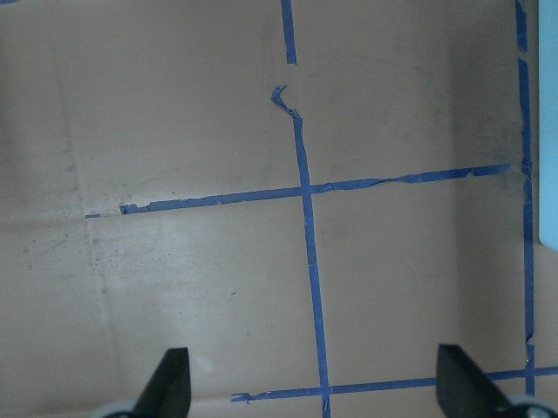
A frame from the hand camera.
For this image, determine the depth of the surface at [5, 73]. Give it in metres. 0.435 metres
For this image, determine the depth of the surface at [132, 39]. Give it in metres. 0.425 metres
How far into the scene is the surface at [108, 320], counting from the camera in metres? 0.475 metres
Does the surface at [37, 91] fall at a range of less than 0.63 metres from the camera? yes
